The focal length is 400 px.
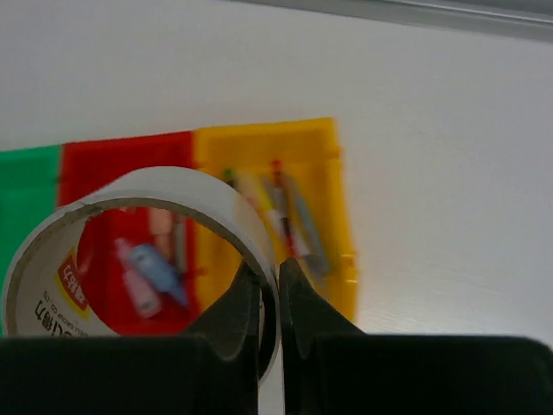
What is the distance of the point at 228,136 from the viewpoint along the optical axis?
34.2 centimetres

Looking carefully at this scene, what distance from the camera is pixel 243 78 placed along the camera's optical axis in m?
0.44

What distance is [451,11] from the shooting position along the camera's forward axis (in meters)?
0.46

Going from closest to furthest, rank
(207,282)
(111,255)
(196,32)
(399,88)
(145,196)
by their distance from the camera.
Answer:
(145,196) → (207,282) → (111,255) → (399,88) → (196,32)

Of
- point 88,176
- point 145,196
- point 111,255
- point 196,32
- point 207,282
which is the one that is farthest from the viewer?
point 196,32

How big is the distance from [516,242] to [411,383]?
399mm

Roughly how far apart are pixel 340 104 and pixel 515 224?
0.21m

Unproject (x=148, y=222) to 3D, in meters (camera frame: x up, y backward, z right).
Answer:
(-0.015, -0.400, -0.129)

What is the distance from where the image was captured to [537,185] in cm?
38.2

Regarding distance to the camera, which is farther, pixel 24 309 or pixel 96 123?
pixel 96 123

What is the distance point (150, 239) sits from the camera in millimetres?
395

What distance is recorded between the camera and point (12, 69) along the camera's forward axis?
1.561ft

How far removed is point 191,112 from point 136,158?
0.330 ft

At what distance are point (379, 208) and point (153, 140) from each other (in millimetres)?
219

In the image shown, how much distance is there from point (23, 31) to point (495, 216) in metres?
0.58

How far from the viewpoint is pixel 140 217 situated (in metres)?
0.40

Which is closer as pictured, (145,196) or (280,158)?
(145,196)

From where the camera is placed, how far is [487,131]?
40.2cm

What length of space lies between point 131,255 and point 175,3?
1.032 feet

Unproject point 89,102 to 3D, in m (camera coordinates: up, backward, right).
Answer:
(0.120, -0.453, -0.214)

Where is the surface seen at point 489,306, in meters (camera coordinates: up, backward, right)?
(-0.088, -0.356, 0.190)

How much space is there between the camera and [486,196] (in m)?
0.38

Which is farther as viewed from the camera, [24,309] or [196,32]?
[196,32]
